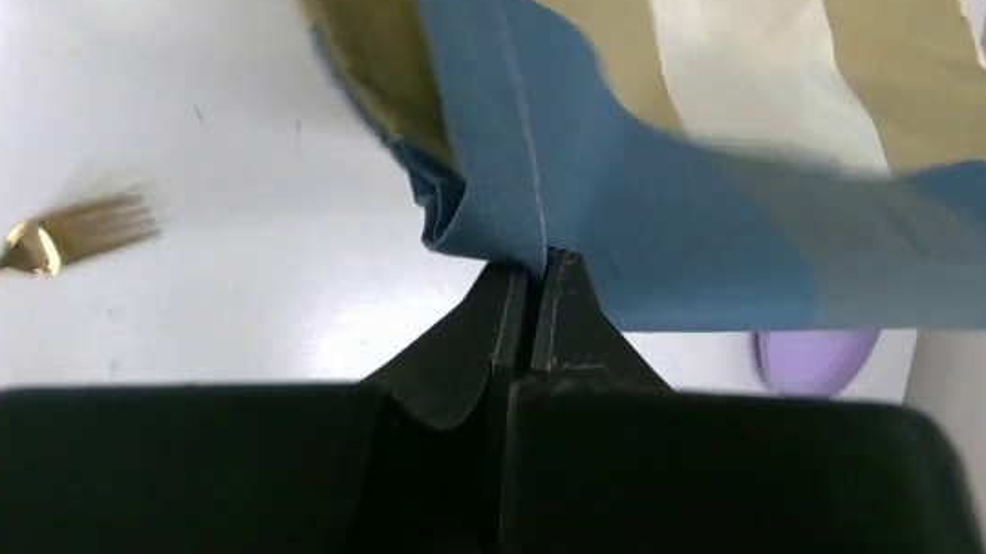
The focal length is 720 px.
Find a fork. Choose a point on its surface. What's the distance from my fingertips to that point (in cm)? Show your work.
Where the fingertips would meet: pixel (536, 264), depth ≈ 14.9 cm
Fork: pixel (42, 245), depth ≈ 29.5 cm
Forward = object depth − fingertip depth = 29.5 − 14.9 = 14.6 cm
Right of the fingertips ≈ -21.1 cm
Down from the fingertips ≈ 0.9 cm
Straight-line distance = √(forward² + right² + down²) = √(14.6² + (-21.1)² + 0.9²) = 25.7 cm
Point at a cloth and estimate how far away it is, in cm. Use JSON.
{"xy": [758, 72], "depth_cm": 51.5}
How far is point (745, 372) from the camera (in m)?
0.630
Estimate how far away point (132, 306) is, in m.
0.320
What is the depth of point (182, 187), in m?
0.321
